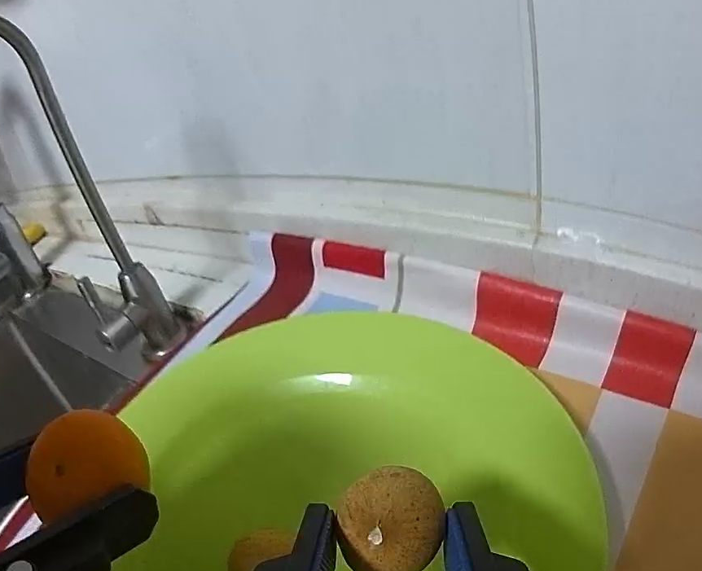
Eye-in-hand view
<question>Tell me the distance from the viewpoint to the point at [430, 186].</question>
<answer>~0.256m</answer>
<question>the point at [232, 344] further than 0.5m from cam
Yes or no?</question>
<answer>no</answer>
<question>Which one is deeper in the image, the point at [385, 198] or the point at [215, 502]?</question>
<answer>the point at [385, 198]</answer>
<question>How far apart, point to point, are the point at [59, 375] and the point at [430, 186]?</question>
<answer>~0.304m</answer>
